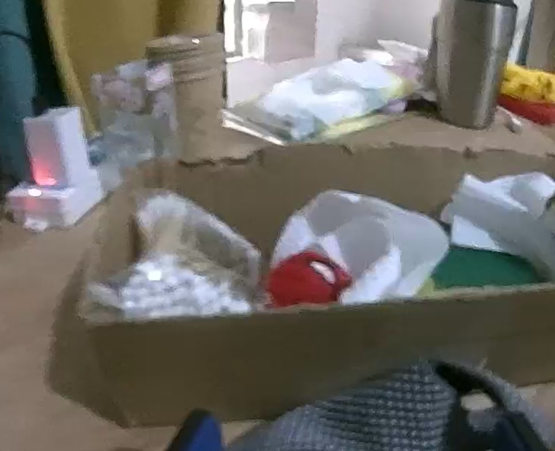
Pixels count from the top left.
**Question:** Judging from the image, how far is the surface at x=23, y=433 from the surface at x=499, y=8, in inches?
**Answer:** 20.7 inches

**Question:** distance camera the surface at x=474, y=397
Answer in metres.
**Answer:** 0.174 metres

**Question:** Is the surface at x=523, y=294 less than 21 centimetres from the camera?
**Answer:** Yes

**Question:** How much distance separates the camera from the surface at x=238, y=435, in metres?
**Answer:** 0.167 metres

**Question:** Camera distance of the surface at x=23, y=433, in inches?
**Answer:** 6.7 inches

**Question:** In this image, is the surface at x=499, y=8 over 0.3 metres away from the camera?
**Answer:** Yes

